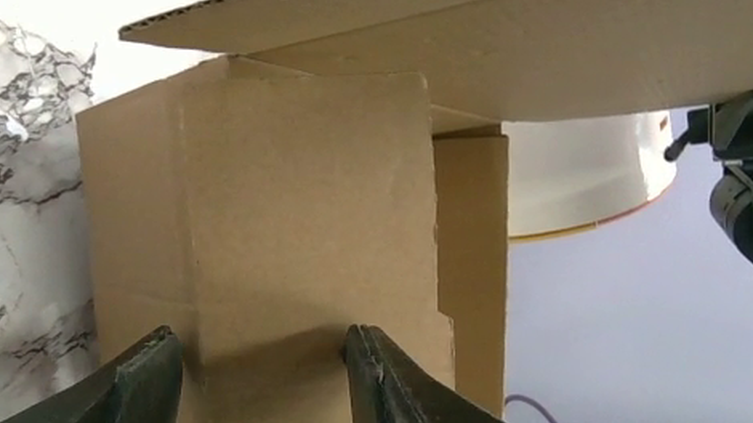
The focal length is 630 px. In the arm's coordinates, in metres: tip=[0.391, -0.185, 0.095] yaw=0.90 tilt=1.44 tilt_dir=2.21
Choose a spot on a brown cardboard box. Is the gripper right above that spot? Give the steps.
Brown cardboard box: at (276, 201)
Where the gripper would land: (263, 339)
Offset right in the picture ≈ -0.012 m (as if seen from straight overhead; perspective puts the point's pixel right of the landing spot)
Offset up in the picture ≈ 0.028 m
Picture right, in the arm's axes = (cos(yaw), sin(yaw)) = (cos(0.90), sin(0.90)) = (0.622, 0.783)
Picture up, in the arm's axes = (-sin(yaw), cos(yaw)) = (-0.783, 0.622)
Move = offset right · picture right + offset up · picture up = -0.012 · (0.622, 0.783) + 0.028 · (-0.783, 0.622) = (-0.029, 0.008) m
New position = tip + move = (0.391, -0.185) + (-0.029, 0.008) = (0.362, -0.177) m
Distance to move = √((-0.029)² + 0.008²) = 0.030 m
Lined up (within 0.02 m)? 0.030 ≥ 0.02, so no
